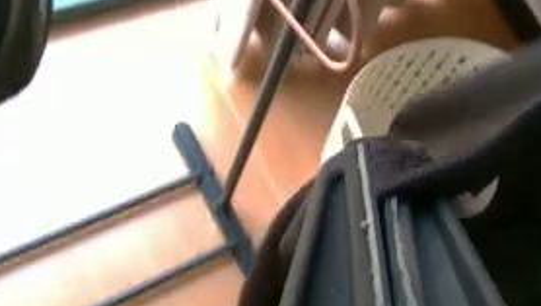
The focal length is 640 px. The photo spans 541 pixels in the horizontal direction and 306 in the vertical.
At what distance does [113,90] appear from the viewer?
144.5cm

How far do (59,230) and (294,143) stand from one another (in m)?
0.540

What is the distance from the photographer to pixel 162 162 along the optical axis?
4.582 feet

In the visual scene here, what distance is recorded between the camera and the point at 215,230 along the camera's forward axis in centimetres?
135.3

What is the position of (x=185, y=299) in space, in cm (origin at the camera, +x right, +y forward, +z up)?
(-16.9, 128.3, -29.4)

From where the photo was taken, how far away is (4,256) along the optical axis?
1246 mm

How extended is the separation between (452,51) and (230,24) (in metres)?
0.482

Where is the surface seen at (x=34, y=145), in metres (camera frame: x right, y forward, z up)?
(-0.484, 1.360, 0.014)

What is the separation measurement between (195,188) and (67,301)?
13.47 inches

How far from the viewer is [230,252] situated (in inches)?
52.40

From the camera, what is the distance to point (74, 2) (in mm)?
1445

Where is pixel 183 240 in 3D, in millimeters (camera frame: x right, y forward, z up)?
(-178, 1333, -182)

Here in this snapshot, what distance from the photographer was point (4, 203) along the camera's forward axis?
1.299m

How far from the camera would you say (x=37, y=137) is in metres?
1.369

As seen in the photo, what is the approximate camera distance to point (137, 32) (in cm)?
151.9
